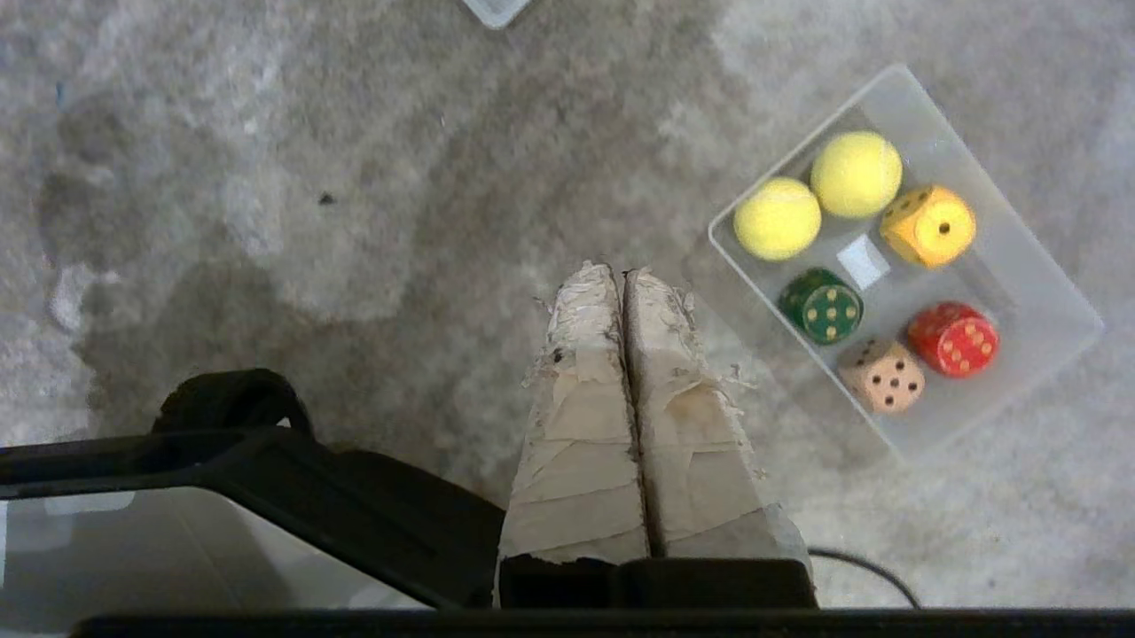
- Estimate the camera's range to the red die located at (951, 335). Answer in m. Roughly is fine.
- I'd say 0.45m.
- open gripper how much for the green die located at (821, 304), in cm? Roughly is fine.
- Around 6cm across.
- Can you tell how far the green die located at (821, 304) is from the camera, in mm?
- Its depth is about 450mm.
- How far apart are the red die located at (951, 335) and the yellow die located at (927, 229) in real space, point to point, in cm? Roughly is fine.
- It comes to 9cm.
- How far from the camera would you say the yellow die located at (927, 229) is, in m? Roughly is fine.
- 0.43m from the camera.
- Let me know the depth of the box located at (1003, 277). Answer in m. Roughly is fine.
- Close to 0.46m.
